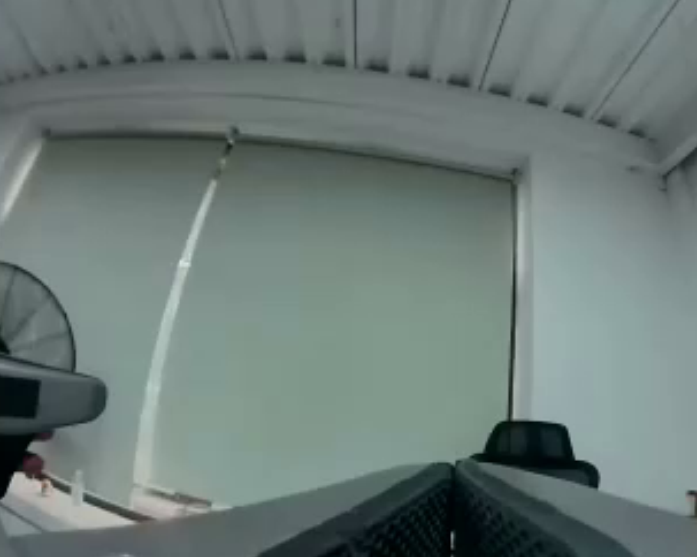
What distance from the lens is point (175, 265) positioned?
6.181 ft

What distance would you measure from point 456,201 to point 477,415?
1.18 metres

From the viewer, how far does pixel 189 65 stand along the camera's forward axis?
2.02m

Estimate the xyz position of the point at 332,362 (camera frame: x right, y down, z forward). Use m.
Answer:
(-0.083, 0.392, 1.654)

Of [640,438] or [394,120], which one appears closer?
[640,438]

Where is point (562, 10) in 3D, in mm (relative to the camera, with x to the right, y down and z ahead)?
(925, -1319, 1222)

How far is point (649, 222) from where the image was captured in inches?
62.58

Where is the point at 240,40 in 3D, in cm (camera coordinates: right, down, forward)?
(-68.4, -134.0, 185.4)

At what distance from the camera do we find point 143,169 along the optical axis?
6.938 ft

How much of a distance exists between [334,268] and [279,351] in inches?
19.12

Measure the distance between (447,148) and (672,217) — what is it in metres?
1.54

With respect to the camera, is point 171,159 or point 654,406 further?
point 171,159

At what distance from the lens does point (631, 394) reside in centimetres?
127.2

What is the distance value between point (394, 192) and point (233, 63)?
1.27 m

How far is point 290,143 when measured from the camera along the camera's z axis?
2094mm

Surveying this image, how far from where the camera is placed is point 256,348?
1703mm

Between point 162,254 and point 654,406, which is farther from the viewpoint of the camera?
point 162,254

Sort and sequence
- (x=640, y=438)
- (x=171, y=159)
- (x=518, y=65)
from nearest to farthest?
1. (x=640, y=438)
2. (x=518, y=65)
3. (x=171, y=159)

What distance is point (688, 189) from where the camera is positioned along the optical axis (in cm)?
148.6

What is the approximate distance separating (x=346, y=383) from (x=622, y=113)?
2.25 m

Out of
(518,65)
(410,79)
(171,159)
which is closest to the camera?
(518,65)

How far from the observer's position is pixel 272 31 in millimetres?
1769

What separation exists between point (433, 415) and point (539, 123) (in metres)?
1.74
